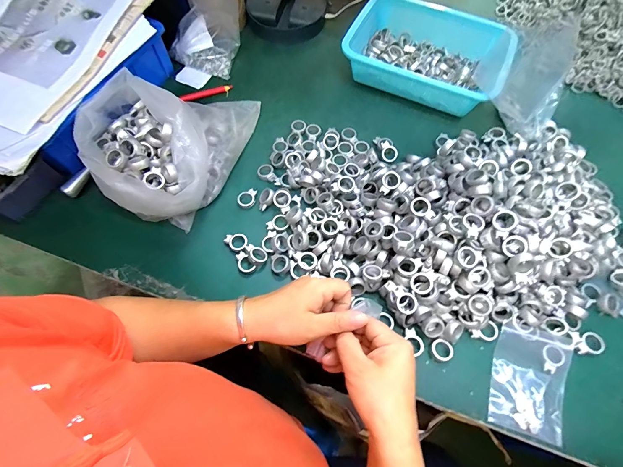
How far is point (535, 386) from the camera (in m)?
0.37
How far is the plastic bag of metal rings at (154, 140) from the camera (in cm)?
48.6
